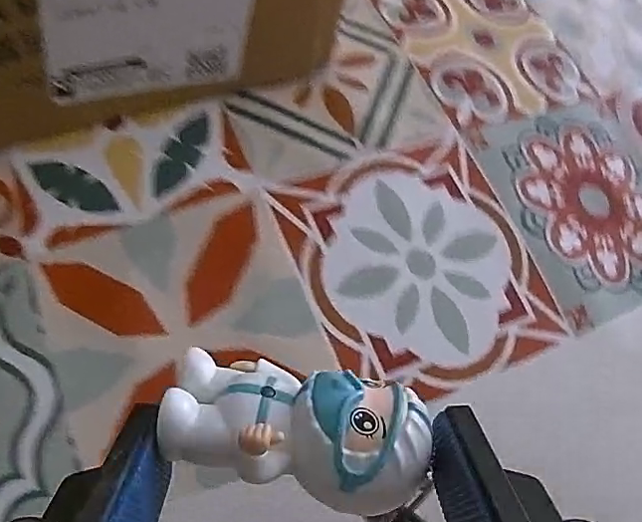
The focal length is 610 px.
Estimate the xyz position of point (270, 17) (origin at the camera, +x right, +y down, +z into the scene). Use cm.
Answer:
(-1.9, -9.3, 22.1)

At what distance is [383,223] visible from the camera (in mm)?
238

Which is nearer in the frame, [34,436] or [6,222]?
[34,436]

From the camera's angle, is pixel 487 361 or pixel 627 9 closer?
pixel 487 361

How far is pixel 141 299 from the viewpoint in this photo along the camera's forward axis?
21.3 centimetres

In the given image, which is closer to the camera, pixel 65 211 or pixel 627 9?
pixel 65 211

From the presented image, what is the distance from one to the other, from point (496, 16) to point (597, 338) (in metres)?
0.181

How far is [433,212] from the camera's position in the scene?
0.243 metres

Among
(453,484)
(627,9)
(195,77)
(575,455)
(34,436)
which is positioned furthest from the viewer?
(627,9)

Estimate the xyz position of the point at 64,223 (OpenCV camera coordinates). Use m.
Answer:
(-0.099, -0.015, 0.222)

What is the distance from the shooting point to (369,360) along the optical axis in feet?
0.700

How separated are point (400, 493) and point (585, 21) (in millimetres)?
313

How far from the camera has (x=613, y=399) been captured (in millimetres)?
218

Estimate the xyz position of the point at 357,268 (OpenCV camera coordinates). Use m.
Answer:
(0.014, 0.003, 0.228)

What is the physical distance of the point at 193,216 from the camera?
230mm

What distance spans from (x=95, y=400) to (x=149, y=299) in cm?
4.2

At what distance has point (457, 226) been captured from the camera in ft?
0.794

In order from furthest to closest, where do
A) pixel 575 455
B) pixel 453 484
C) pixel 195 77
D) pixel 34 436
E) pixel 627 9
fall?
1. pixel 627 9
2. pixel 195 77
3. pixel 575 455
4. pixel 34 436
5. pixel 453 484

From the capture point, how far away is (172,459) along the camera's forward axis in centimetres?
10.7

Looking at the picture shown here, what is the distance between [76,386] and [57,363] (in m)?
0.011

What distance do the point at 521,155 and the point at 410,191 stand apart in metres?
0.059

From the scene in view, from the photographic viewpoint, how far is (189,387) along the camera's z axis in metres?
0.113

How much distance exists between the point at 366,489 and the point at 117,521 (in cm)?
4.5
